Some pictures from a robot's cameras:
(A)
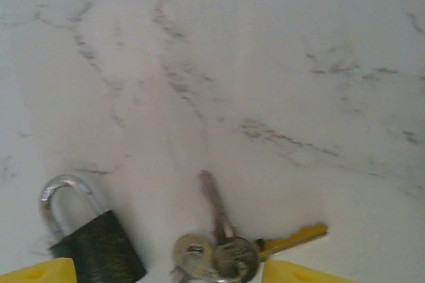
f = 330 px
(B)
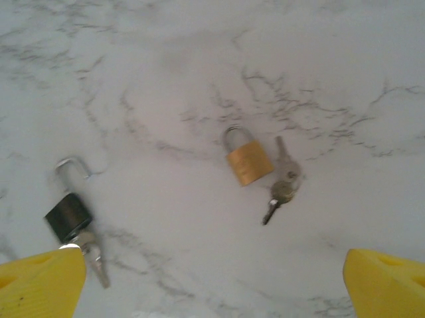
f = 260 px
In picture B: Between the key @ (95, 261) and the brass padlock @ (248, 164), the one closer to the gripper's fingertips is the brass padlock.
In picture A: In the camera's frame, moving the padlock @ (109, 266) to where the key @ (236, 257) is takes 4.4cm to the right, 0.6cm up and 1.0cm back.
